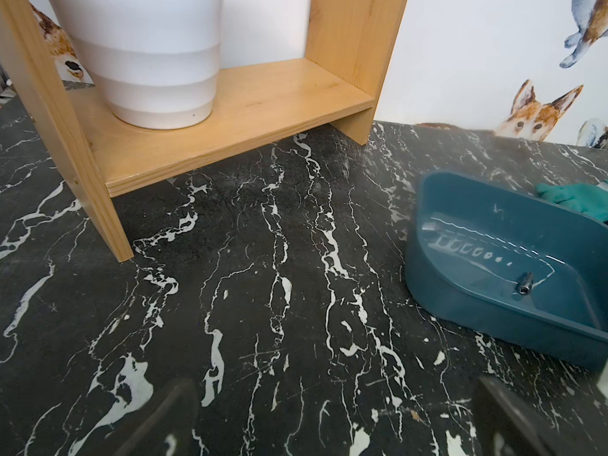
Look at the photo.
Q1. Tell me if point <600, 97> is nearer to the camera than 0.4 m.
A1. no

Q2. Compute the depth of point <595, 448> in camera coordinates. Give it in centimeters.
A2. 20.9

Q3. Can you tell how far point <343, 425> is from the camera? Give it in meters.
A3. 0.208

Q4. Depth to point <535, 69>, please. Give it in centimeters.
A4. 51.3

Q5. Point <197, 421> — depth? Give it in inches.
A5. 3.5

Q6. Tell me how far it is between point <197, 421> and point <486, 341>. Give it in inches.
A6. 10.7

